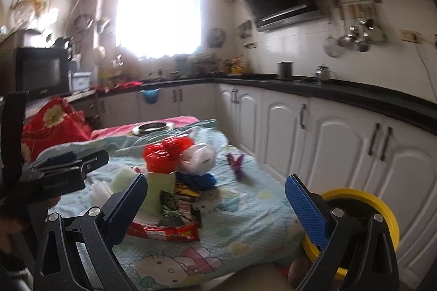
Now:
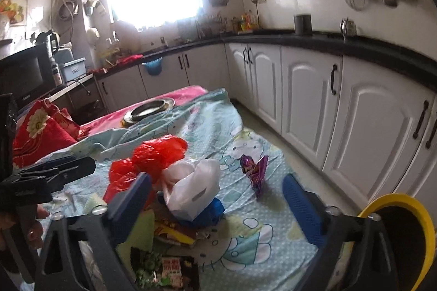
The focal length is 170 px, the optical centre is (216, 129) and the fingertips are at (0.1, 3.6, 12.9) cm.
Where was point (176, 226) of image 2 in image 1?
[187, 187]
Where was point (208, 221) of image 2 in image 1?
[208, 183]
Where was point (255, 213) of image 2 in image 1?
[236, 187]
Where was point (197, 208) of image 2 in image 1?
[204, 169]
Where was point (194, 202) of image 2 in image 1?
[203, 164]
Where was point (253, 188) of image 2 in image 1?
[235, 174]
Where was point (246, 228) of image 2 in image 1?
[231, 193]
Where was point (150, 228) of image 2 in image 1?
[171, 182]
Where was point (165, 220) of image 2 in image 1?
[179, 184]
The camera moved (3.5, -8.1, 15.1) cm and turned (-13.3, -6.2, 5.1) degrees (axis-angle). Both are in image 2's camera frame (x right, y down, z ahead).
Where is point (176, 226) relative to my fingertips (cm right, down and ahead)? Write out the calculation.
Match in image 1: (187, 187)
Lens distortion: too large to triangulate
Estimated depth ≈ 18.4 cm
Right of the camera ≈ -5.1 cm
Down from the camera ≈ 12.2 cm
From the fingertips = (right, down, depth) - fingertips = (-5.1, 12.2, 18.4) - (0.1, 3.6, 12.9) = (-5.2, 8.6, 5.5) cm
Would closing now pinch that exact spot? no
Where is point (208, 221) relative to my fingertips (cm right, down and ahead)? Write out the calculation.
Match in image 1: (208, 183)
Lens distortion: too large to triangulate
Estimated depth ≈ 18.2 cm
Right of the camera ≈ -0.9 cm
Down from the camera ≈ 11.0 cm
From the fingertips = (right, down, depth) - fingertips = (-0.9, 11.0, 18.2) - (0.1, 3.6, 12.9) = (-1.0, 7.4, 5.3) cm
Would closing now pinch that exact spot? no
